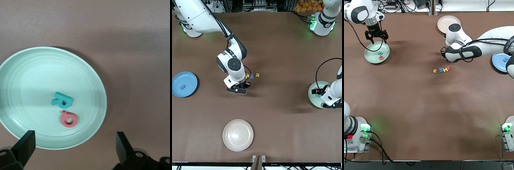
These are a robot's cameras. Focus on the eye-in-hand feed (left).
For alignment with the red letter at <68, 119>, would you move the gripper left or right?
=> With the gripper as reference, the red letter at <68, 119> sits to the left.
Still short of the red letter at <68, 119> after the jaws advance 25 cm straight ahead?
=> No
